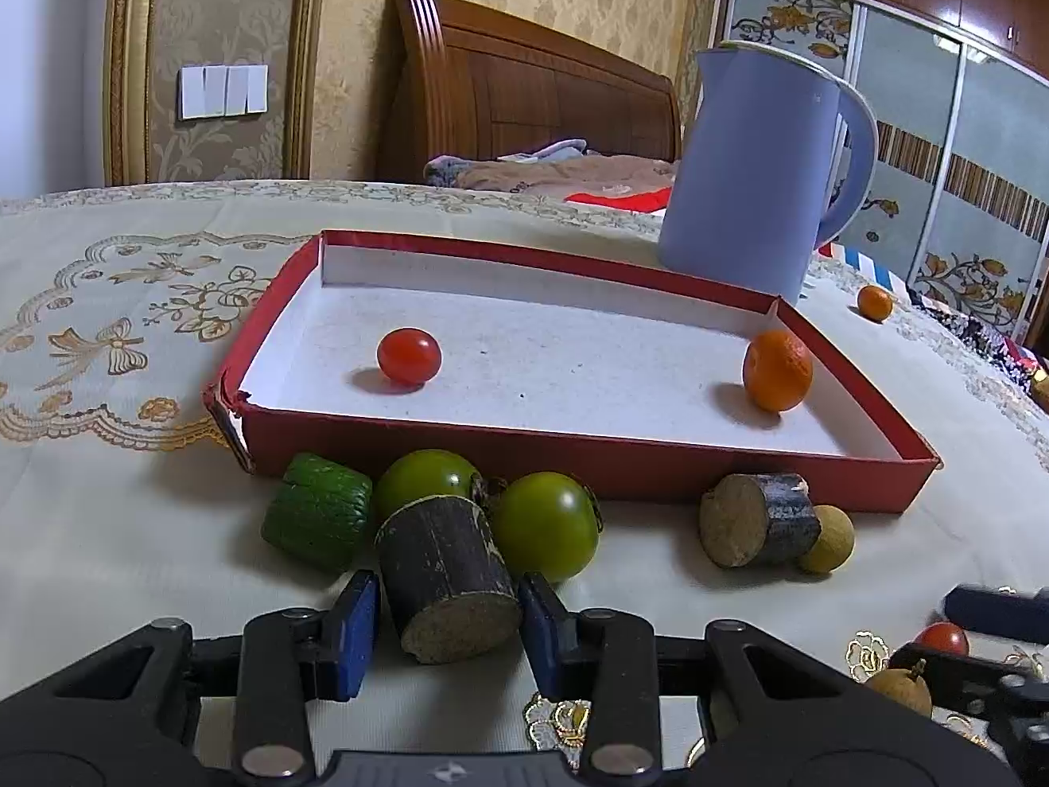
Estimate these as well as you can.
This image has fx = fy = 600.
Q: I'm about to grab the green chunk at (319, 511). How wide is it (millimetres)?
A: About 28 mm.
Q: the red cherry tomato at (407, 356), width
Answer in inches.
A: 1.1 in or so.
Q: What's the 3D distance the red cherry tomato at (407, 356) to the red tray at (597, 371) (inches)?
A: They're about 4.2 in apart.
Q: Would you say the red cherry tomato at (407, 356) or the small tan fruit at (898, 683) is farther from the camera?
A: The red cherry tomato, I'd say.
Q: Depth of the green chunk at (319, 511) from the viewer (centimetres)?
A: 16.9 cm from the camera.
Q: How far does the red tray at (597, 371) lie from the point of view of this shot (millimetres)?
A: Approximately 307 mm.
